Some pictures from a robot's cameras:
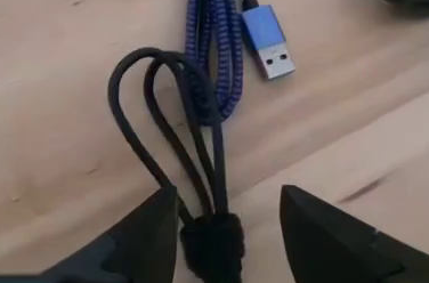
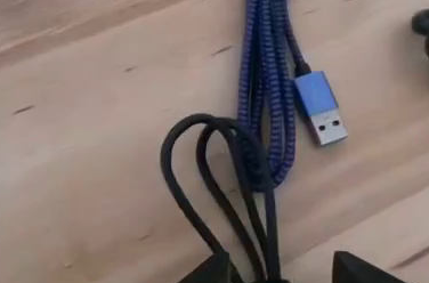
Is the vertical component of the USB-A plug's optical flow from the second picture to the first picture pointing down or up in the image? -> up
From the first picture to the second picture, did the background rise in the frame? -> no
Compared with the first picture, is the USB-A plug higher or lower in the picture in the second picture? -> lower
